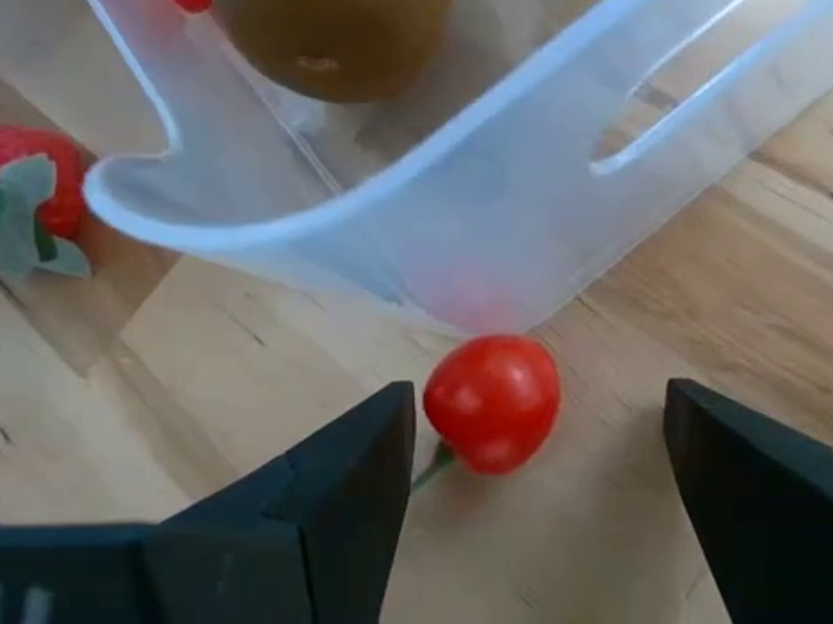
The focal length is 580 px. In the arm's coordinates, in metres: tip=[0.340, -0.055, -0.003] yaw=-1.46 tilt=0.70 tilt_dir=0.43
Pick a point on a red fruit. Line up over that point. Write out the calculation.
Red fruit: at (492, 393)
Going straight down, the gripper lands at: (548, 402)
Offset right in the picture: about -0.008 m
Offset up in the picture: about 0.000 m
Picture right, in the arm's axes = (cos(yaw), sin(yaw)) = (cos(-1.46), sin(-1.46)) = (0.111, -0.994)
Picture up, in the arm's axes = (-sin(yaw), cos(yaw)) = (0.994, 0.111)
Move = offset right * picture right + offset up * picture up = -0.008 * (0.111, -0.994) + 0.000 * (0.994, 0.111) = (-0.001, 0.008) m
New position = tip + move = (0.340, -0.055) + (-0.001, 0.008) = (0.339, -0.047) m
Length of the move = sqrt((-0.001)^2 + 0.008^2) = 0.008 m
Lined up already (within 0.02 m)? 0.008 < 0.02, so yes
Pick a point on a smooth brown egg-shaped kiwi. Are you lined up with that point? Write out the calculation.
Smooth brown egg-shaped kiwi: at (337, 40)
Going straight down, the gripper lands at: (548, 402)
Offset right in the picture: about -0.032 m
Offset up in the picture: about 0.062 m
Picture right, in the arm's axes = (cos(yaw), sin(yaw)) = (cos(-1.46), sin(-1.46)) = (0.111, -0.994)
Picture up, in the arm's axes = (-sin(yaw), cos(yaw)) = (0.994, 0.111)
Move = offset right * picture right + offset up * picture up = -0.032 * (0.111, -0.994) + 0.062 * (0.994, 0.111) = (0.058, 0.039) m
New position = tip + move = (0.340, -0.055) + (0.058, 0.039) = (0.398, -0.016) m
Length of the move = sqrt(0.058^2 + 0.039^2) = 0.070 m
Lined up (within 0.02 m)? 0.070 >= 0.02, so no
